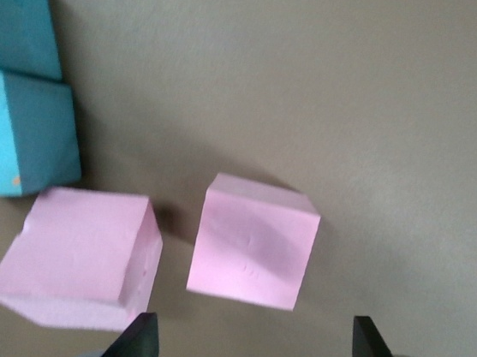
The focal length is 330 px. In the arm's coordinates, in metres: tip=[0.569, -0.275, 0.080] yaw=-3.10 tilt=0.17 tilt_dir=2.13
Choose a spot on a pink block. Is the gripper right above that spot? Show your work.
Pink block: at (79, 268)
Where the gripper would land: (254, 305)
Error right in the image ≈ -0.089 m
Error up in the image ≈ 0.031 m
Image right, in the arm's axes = (cos(yaw), sin(yaw)) = (cos(-3.10), sin(-3.10)) = (-0.999, -0.042)
Image up, in the arm's axes = (-sin(yaw), cos(yaw)) = (0.042, -0.999)
Move = error right · image right + error up · image up = -0.089 · (-0.999, -0.042) + 0.031 · (0.042, -0.999) = (0.090, -0.027) m
Target = tip + move = (0.569, -0.275) + (0.090, -0.027) = (0.659, -0.302) m
Distance to move = √(0.090² + (-0.027)²) = 0.094 m
Lined up (within 0.02 m)? 0.094 ≥ 0.02, so no
